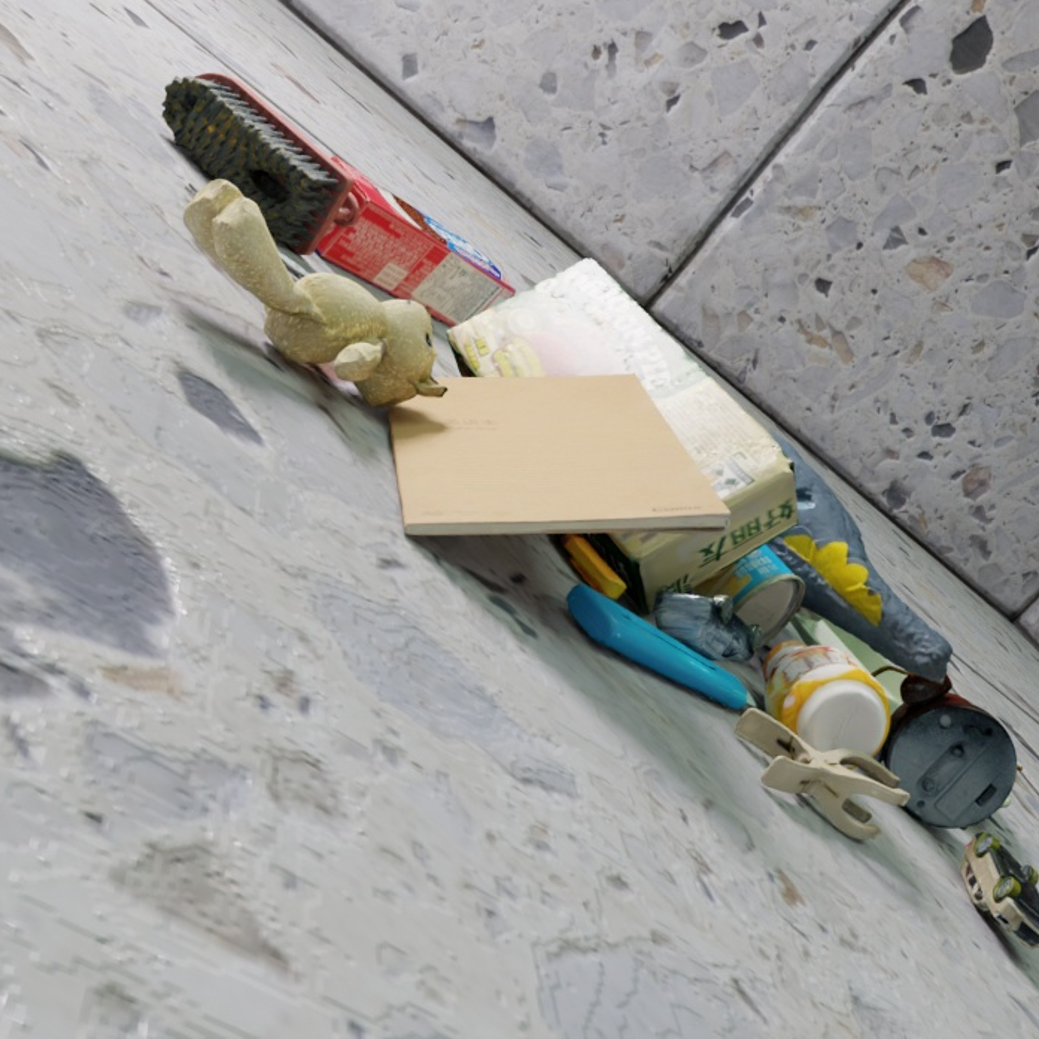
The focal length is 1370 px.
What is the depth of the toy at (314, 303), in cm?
68.3
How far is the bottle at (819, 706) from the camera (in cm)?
79.8
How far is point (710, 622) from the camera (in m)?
0.764
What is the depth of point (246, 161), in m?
0.882
